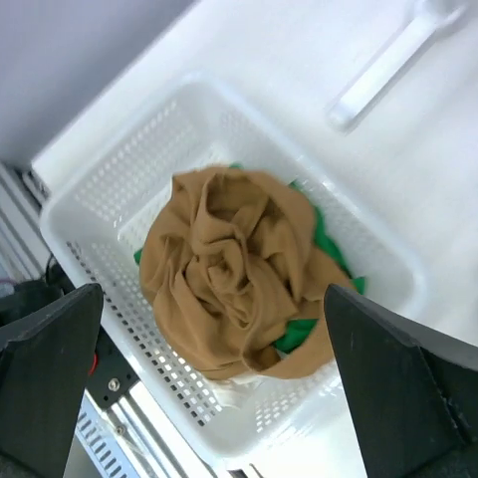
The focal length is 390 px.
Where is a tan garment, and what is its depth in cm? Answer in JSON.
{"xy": [234, 268], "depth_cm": 35.6}
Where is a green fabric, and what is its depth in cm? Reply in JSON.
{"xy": [298, 329], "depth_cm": 37.7}
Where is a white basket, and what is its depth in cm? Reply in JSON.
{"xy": [97, 221], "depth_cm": 49.2}
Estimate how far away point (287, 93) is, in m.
0.512
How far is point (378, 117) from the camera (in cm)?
47.6
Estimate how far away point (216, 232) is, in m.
0.346
